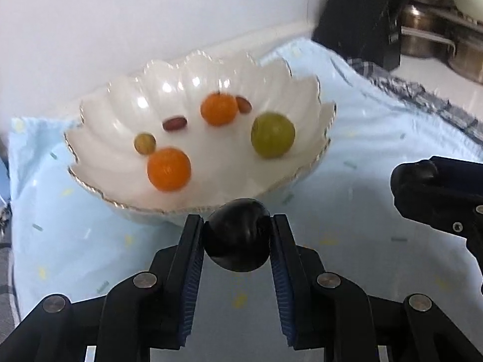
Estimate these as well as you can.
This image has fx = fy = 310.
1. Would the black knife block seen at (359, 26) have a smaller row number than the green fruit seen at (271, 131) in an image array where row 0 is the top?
yes
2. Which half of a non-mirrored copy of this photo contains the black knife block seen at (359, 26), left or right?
right
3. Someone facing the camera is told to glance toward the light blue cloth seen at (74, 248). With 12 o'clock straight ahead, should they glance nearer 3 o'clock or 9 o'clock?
3 o'clock
